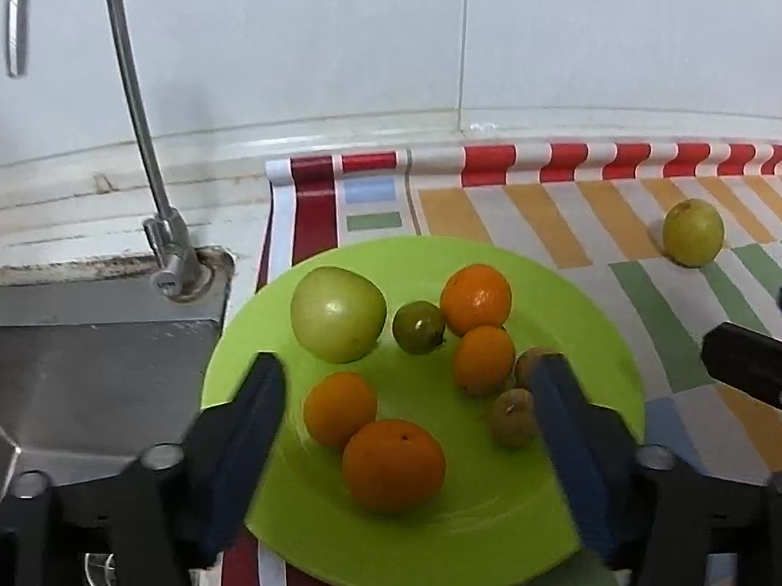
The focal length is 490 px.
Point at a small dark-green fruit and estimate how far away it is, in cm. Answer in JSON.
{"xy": [418, 326], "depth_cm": 25.2}
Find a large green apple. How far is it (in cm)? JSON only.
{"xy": [338, 313], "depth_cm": 23.6}
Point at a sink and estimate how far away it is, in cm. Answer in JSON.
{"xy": [15, 388], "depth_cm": 25.1}
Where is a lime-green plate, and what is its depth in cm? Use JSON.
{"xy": [495, 532], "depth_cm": 17.5}
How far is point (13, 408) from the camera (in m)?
0.238
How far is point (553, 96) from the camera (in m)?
0.393
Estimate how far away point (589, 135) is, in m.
0.404
